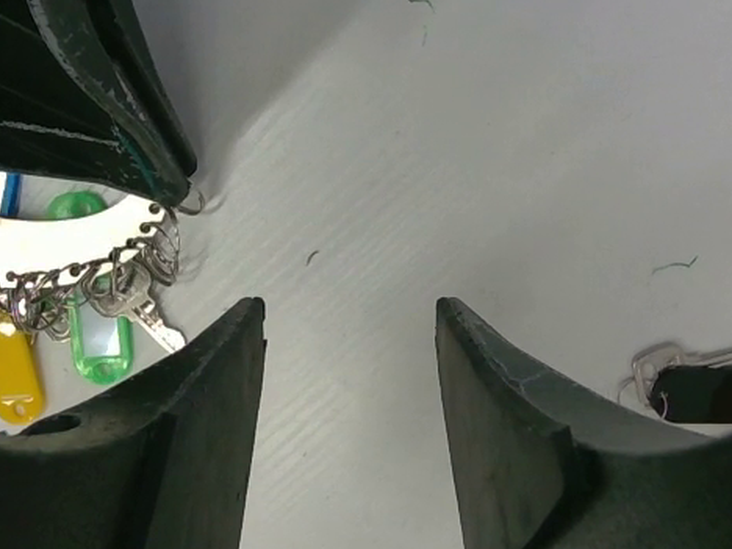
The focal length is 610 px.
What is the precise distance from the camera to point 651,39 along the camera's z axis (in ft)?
0.702

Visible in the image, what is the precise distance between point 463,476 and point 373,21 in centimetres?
16.5

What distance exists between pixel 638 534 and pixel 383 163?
0.608ft

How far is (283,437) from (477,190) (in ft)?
0.403

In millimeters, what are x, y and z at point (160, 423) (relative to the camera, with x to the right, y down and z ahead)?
(-25, 18, 75)

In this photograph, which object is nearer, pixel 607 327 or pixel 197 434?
pixel 197 434

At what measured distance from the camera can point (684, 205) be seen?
0.733ft

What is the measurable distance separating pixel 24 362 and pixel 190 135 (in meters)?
0.112

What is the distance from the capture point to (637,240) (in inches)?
8.92

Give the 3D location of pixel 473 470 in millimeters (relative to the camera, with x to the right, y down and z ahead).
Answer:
(18, 33, 107)

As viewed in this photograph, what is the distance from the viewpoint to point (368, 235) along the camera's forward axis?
231 millimetres

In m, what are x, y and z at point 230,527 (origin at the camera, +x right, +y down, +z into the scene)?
(-0.024, 0.044, 0.109)

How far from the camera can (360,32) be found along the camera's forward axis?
8.58 inches

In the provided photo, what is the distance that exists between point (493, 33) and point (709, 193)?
9.8cm

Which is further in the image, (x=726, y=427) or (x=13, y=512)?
(x=726, y=427)

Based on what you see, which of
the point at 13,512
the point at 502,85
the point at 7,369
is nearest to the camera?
the point at 13,512

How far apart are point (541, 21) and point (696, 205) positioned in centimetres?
8.8

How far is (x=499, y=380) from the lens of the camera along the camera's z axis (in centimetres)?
9.3

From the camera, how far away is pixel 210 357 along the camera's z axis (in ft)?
0.334

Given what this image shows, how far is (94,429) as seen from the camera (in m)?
0.071

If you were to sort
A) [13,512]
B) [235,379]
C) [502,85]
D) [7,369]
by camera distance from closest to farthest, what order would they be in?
[13,512]
[235,379]
[502,85]
[7,369]

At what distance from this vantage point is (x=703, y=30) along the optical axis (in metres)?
0.213

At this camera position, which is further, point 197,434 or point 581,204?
point 581,204
